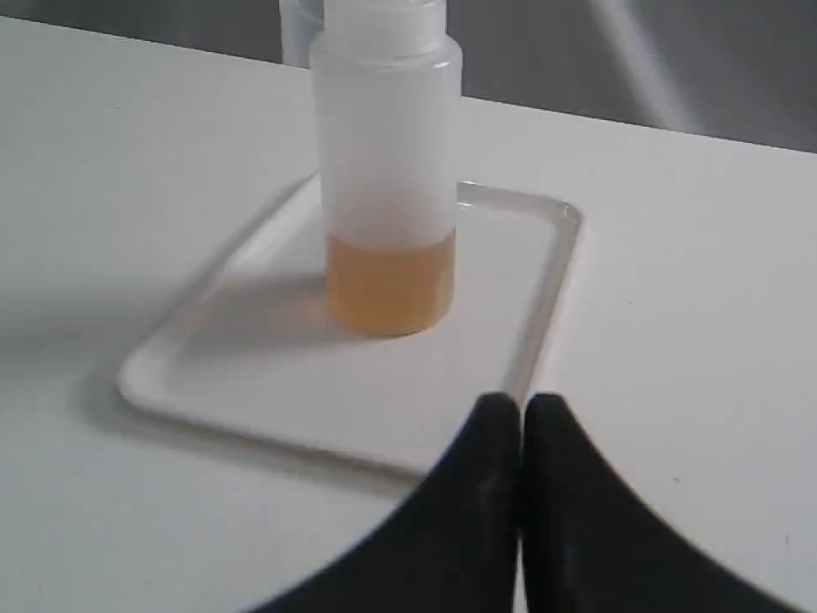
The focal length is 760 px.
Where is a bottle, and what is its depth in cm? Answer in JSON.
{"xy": [386, 60], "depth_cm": 32.9}
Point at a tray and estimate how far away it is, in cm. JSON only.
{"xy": [250, 369], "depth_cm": 37.7}
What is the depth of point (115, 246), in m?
0.448
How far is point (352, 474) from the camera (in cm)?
33.2
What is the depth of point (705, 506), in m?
0.340
